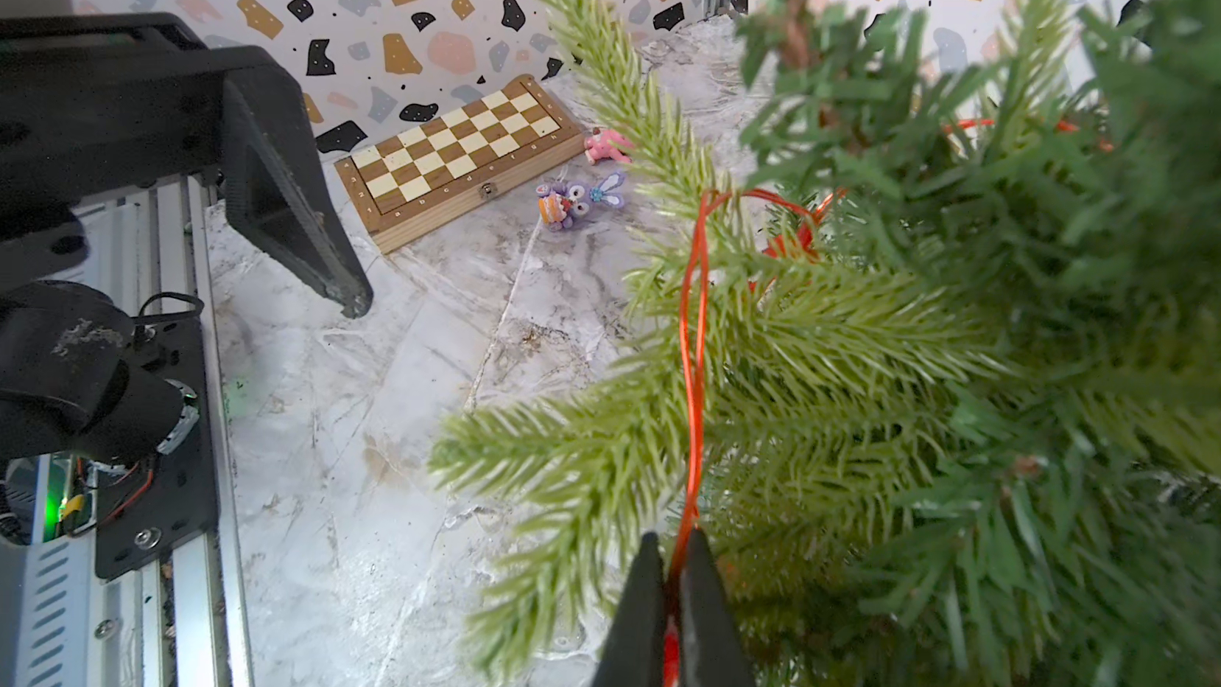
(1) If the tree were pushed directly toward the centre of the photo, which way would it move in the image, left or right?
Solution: left
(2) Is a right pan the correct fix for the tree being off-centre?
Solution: yes
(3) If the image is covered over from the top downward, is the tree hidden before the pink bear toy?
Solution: no
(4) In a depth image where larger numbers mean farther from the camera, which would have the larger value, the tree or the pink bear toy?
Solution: the pink bear toy
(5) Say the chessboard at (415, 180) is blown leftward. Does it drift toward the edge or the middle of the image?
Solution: the edge
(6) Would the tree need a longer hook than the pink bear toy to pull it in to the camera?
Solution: no
